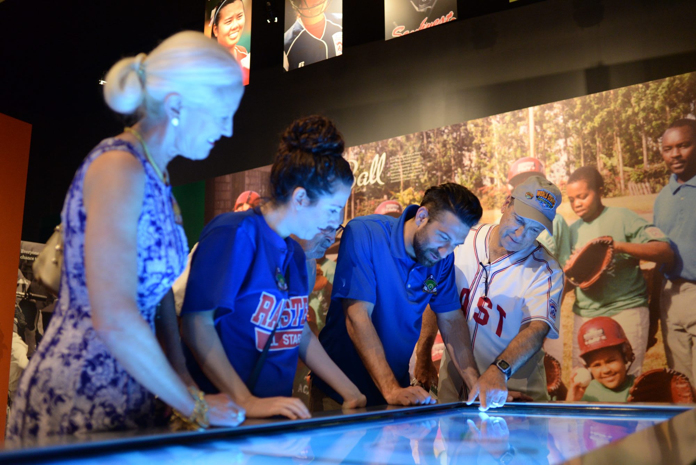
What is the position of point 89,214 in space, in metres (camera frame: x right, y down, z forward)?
(-0.43, -0.03, 0.94)

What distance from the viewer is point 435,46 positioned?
4152 mm

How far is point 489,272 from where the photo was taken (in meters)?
2.54

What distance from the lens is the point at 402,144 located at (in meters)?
4.13

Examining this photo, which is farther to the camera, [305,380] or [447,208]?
[305,380]

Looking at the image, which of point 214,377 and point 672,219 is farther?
point 672,219

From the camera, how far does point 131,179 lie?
3.22ft

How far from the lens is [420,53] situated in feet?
13.9

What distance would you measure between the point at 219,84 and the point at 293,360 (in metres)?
0.76

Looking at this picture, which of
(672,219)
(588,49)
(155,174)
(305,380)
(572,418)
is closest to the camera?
(155,174)

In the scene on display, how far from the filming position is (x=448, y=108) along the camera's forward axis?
13.3ft

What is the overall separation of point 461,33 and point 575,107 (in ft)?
3.56

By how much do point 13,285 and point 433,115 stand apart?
3466mm

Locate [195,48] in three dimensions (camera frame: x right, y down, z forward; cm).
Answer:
(-29, -35, 106)

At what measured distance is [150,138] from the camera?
1091 millimetres

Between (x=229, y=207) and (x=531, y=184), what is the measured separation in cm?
323

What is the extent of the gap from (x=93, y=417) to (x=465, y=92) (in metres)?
3.47

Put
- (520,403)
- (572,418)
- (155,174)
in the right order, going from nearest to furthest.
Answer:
(155,174) → (572,418) → (520,403)

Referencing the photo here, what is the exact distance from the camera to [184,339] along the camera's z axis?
4.26 feet

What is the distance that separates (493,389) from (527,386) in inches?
34.5

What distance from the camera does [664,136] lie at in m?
3.01

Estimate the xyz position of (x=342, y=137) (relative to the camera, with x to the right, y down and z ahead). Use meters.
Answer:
(-0.01, -0.26, 1.51)

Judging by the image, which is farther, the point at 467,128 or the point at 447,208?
the point at 467,128
